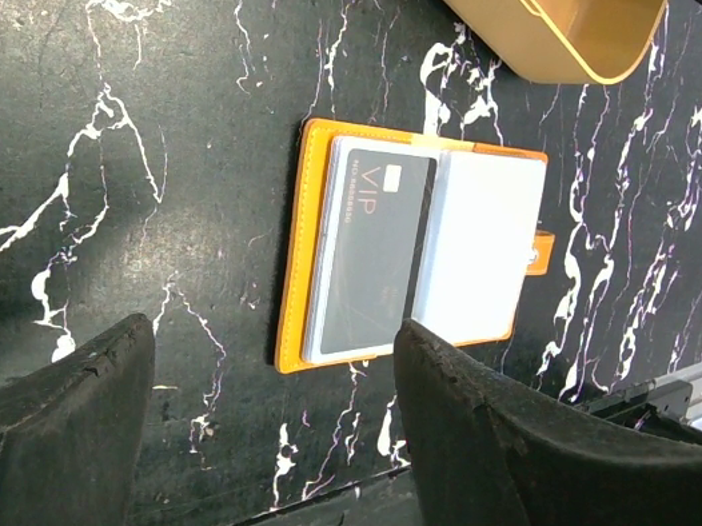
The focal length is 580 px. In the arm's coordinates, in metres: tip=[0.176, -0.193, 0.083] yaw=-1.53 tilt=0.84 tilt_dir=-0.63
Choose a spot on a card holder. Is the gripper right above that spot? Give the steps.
Card holder: pixel (324, 130)
Going straight down, the gripper lands at: (160, 270)
Gap right in the picture: about 0.065 m
Gap up in the picture: about 0.047 m
Picture right, in the arm's axes = (cos(yaw), sin(yaw)) = (cos(-1.53), sin(-1.53)) = (0.041, -0.999)
Picture up, in the arm's axes = (-sin(yaw), cos(yaw)) = (0.999, 0.041)
Move = gap right * picture right + gap up * picture up = 0.065 * (0.041, -0.999) + 0.047 * (0.999, 0.041) = (0.050, -0.063) m
Goal = tip + move = (0.176, -0.193) + (0.050, -0.063) = (0.226, -0.256) m
Distance to move = sqrt(0.050^2 + (-0.063)^2) = 0.080 m
Lined up (within 0.02 m)? 0.080 >= 0.02, so no
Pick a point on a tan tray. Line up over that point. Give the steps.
Tan tray: pixel (563, 43)
Going straight down, the gripper lands at: (160, 270)
Gap right in the picture: about 0.158 m
Gap up in the picture: about 0.083 m
Picture right, in the arm's axes = (cos(yaw), sin(yaw)) = (cos(-1.53), sin(-1.53)) = (0.041, -0.999)
Picture up, in the arm's axes = (-sin(yaw), cos(yaw)) = (0.999, 0.041)
Move = gap right * picture right + gap up * picture up = 0.158 * (0.041, -0.999) + 0.083 * (0.999, 0.041) = (0.089, -0.154) m
Goal = tip + move = (0.176, -0.193) + (0.089, -0.154) = (0.265, -0.347) m
Distance to move = sqrt(0.089^2 + (-0.154)^2) = 0.178 m
Already lined up (within 0.02 m)? 0.178 >= 0.02, so no
